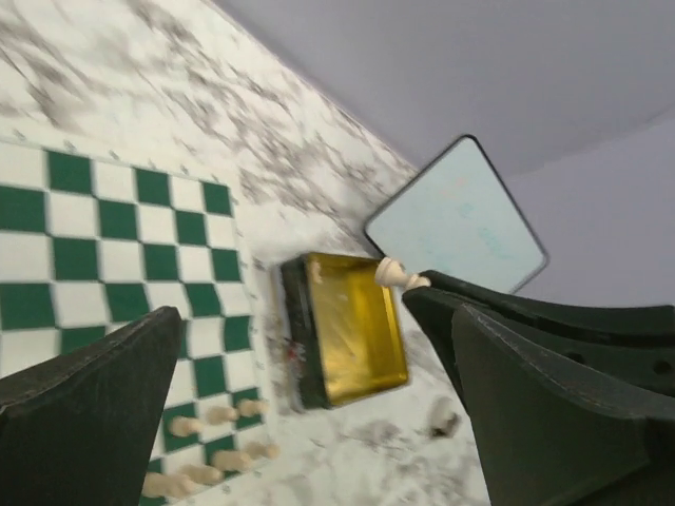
Camera distance of the spot at (x=327, y=241)? Roughly is fine. 62 centimetres
Give the depth of the spot at (x=594, y=349) relative to the camera. Roughly is fine. 20 centimetres
I need to know which of the spot at (x=164, y=115) and the spot at (x=399, y=237) is farther from the camera. the spot at (x=399, y=237)
Which lies at a shorter distance from the camera: the spot at (x=73, y=91) or the spot at (x=601, y=387)? the spot at (x=601, y=387)
Using depth, how far is the spot at (x=164, y=115) from the spot at (x=73, y=91)? Roughly is fine. 9 centimetres
At what distance from the camera does the spot at (x=257, y=222) appear? Roughly is fine. 53 centimetres
